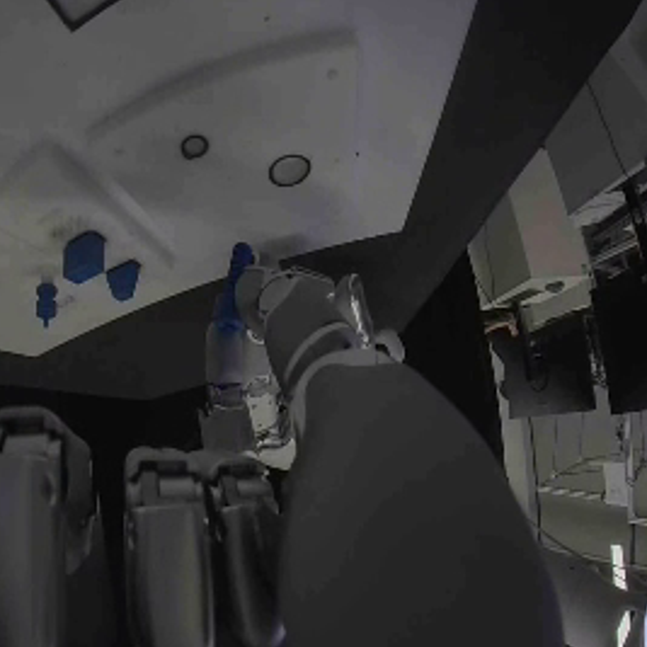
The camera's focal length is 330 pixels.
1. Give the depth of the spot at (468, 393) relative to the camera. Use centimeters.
From where the picture was taken, the spot at (468, 393) is about 128.2 centimeters away.
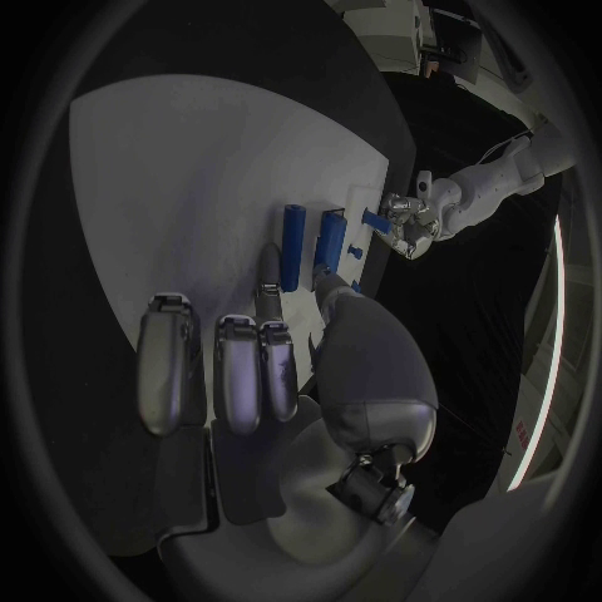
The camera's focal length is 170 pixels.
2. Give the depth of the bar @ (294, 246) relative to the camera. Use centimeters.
From where the picture was taken, the bar @ (294, 246) is about 11.8 centimeters away.
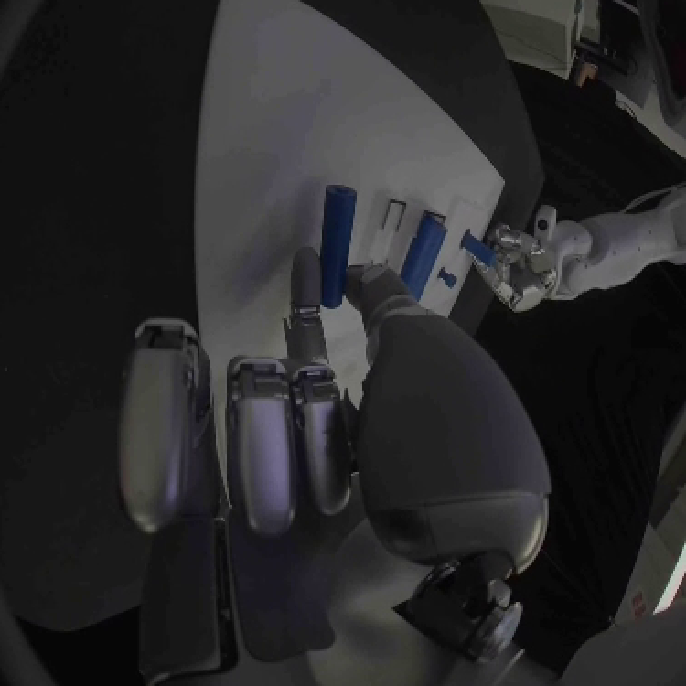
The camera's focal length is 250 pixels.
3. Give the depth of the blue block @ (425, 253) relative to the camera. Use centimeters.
From where the picture was taken, the blue block @ (425, 253) is about 17.9 centimeters away.
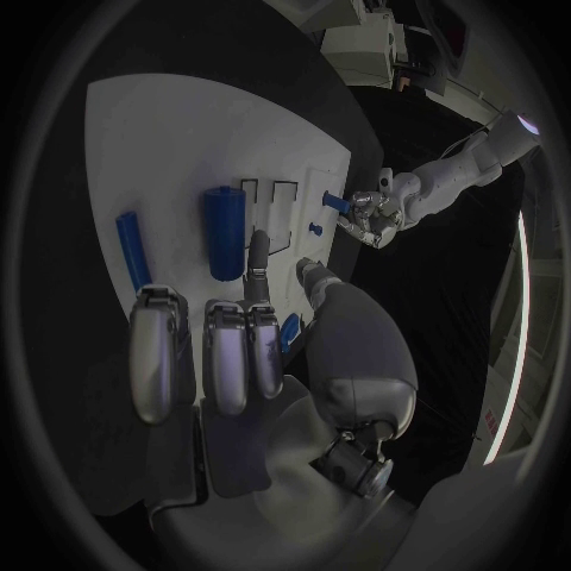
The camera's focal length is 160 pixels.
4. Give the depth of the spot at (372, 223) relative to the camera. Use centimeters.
From where the picture was taken, the spot at (372, 223) is about 30.2 centimeters away.
